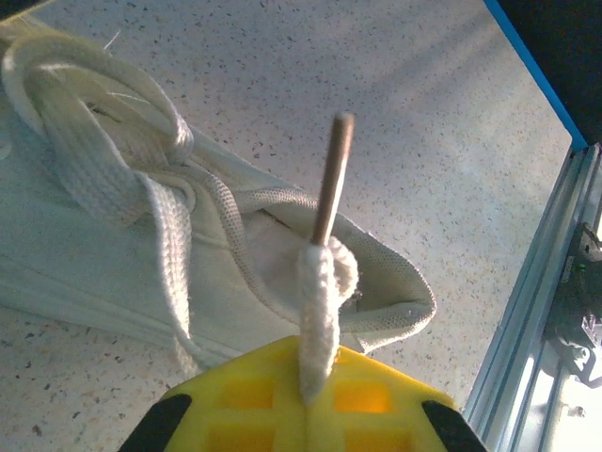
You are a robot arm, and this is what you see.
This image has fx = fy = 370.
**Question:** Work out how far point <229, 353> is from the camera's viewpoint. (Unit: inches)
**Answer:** 6 in.

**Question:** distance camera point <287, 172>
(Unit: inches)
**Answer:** 9 in.

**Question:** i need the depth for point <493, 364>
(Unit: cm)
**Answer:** 29 cm.

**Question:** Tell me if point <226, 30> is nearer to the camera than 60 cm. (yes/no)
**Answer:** Yes.

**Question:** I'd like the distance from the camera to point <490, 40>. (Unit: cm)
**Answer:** 48 cm.

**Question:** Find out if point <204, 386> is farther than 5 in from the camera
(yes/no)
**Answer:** No.

